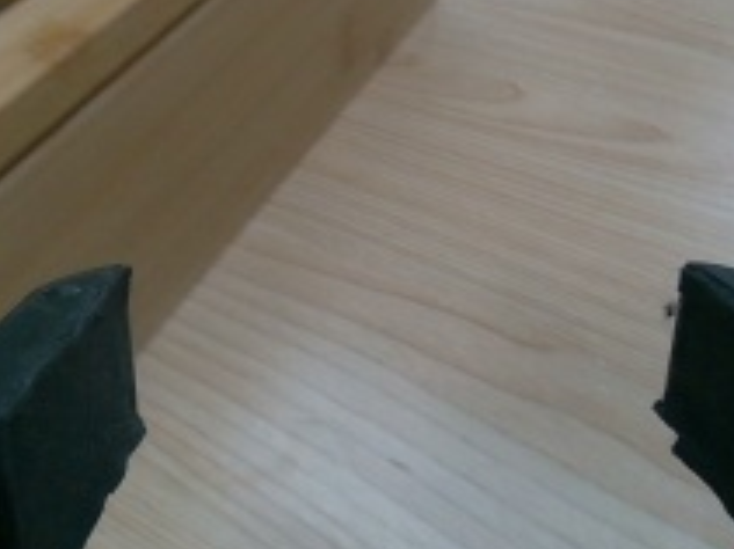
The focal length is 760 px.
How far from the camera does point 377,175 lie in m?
0.245

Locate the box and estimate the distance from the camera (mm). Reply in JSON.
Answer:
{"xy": [40, 71], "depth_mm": 145}

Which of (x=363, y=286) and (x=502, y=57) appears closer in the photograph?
(x=363, y=286)

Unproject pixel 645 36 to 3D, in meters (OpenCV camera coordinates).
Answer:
(0.103, -0.088, 0.282)

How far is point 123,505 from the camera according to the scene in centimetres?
18.2

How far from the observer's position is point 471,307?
0.212 metres

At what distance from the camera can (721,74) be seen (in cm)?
26.6

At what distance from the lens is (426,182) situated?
242 mm

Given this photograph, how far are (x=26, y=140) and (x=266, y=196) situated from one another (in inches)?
3.84

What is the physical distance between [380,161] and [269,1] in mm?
68

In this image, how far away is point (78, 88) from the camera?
154 mm

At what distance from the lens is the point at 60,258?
0.545ft

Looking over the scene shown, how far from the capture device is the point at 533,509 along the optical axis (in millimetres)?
176

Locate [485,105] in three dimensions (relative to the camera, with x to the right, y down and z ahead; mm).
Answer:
(41, -59, 263)

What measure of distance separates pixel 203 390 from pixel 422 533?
0.222ft

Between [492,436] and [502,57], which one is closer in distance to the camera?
[492,436]

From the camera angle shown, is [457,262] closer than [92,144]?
No

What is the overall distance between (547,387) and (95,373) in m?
0.139
